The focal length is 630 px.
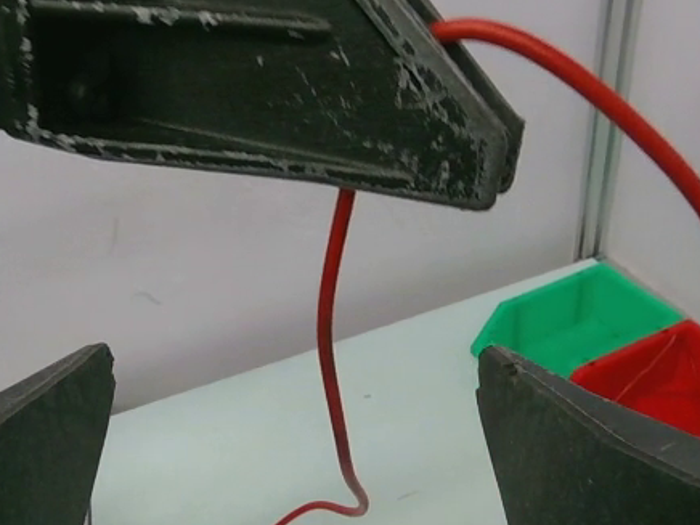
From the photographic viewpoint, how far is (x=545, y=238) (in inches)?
35.65

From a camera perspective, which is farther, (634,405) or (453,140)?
(634,405)

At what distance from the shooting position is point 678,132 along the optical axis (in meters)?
0.735

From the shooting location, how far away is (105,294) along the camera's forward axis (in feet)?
2.322

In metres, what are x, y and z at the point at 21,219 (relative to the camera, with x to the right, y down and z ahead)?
(-0.343, -0.046, 0.629)

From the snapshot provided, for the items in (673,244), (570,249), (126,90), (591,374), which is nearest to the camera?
(126,90)

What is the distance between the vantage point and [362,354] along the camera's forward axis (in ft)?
2.572

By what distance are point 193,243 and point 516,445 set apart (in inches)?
24.81

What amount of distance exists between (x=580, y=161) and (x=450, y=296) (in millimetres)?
246

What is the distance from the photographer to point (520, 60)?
29.28 inches

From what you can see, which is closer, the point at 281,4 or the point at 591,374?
the point at 281,4

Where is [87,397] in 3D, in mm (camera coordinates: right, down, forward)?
(-55, 28, 126)

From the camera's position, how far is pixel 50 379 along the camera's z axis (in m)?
0.112

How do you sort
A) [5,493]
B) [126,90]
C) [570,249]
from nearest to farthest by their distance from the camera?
[5,493] < [126,90] < [570,249]

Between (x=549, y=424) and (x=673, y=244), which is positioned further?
(x=673, y=244)

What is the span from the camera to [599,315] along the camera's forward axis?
2.516ft

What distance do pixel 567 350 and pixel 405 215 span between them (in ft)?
0.819

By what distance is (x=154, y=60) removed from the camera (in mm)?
108

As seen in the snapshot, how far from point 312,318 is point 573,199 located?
0.393m

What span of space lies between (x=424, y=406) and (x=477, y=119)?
0.637m

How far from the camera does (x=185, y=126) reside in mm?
110

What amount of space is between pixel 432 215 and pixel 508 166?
2.370 ft

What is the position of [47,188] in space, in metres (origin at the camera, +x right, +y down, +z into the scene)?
(-0.311, -0.076, 0.623)
